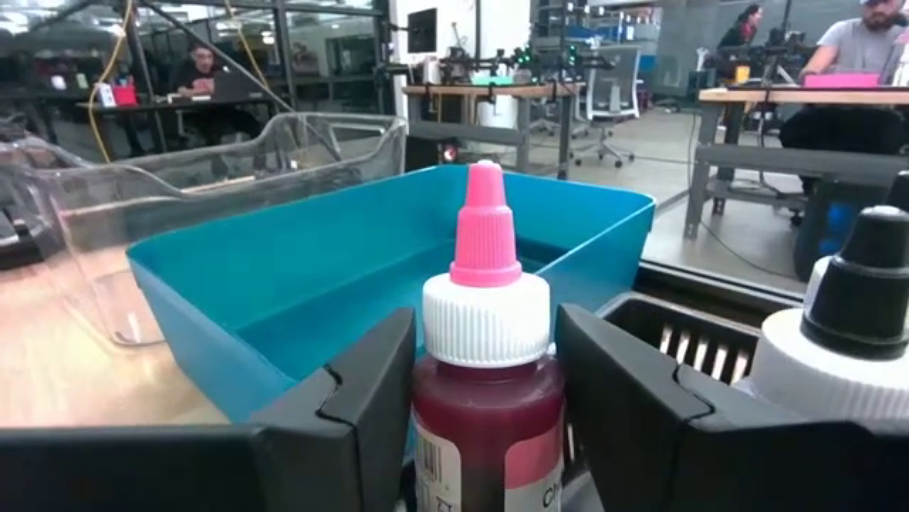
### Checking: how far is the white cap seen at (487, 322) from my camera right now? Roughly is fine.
0.09 meters

